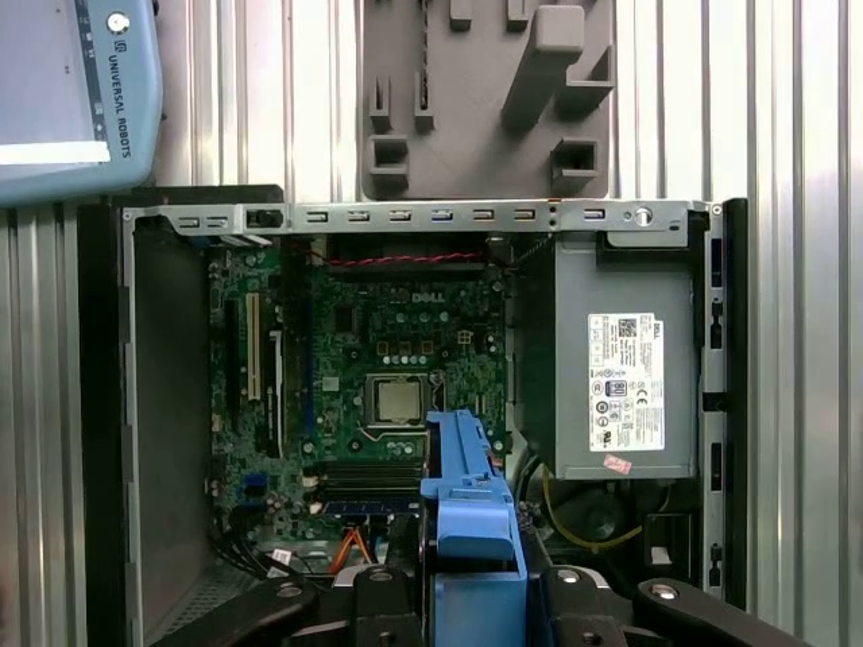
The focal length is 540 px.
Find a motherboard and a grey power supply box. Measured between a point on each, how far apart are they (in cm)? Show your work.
Motherboard: pixel (386, 391), depth: about 43.6 cm
Grey power supply box: pixel (620, 365), depth: about 29.8 cm
Offset across the image: about 14.6 cm
Depth offset = 43.6 - 29.8 = 13.8 cm
Distance = sqrt(offset across the image^2 + depth offset^2) = sqrt(14.6^2 + 13.8^2) = 20.1 cm
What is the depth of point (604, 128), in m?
0.448
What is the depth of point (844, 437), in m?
0.456
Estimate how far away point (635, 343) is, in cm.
29.8
